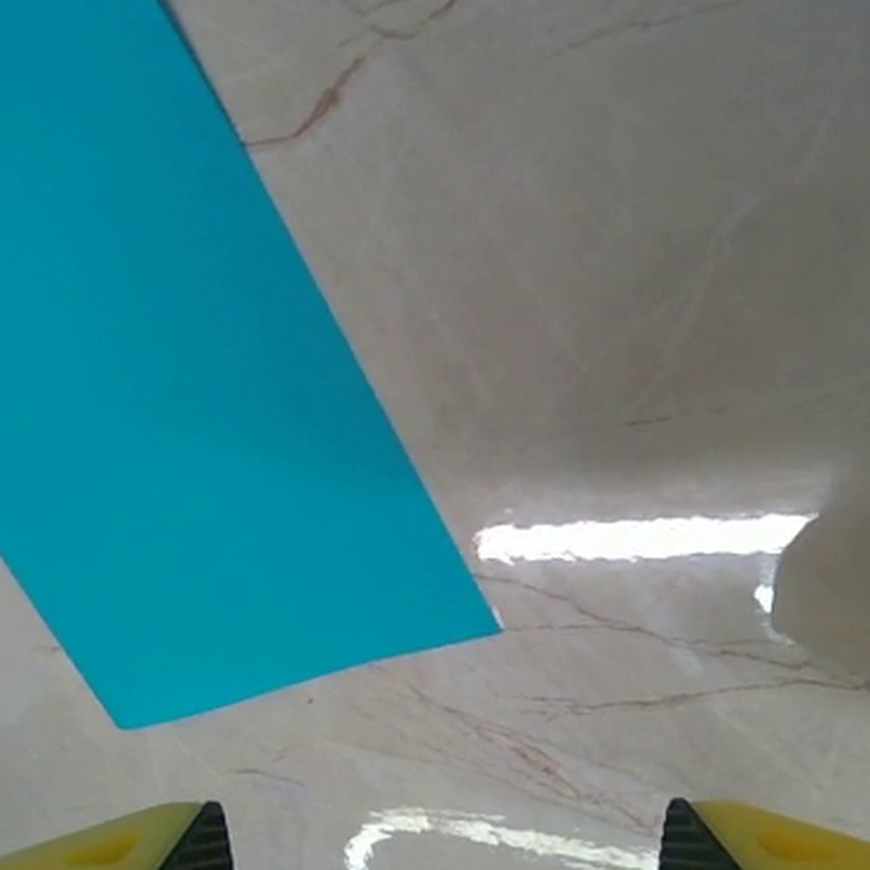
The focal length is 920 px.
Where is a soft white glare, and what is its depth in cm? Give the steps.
Pixel: (667, 538)
Endpoints: (477, 546), (796, 533)
Size in the image = sqrt((796 - 477)^2 + (546 - 533)^2) = 319 px
Real size ≈ 4.0 cm
Depth = focal length * real size / size in the image = 920 * 4.0 / 319 = 11.5 cm
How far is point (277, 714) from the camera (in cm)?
16.0
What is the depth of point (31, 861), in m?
0.076
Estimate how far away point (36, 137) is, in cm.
13.0
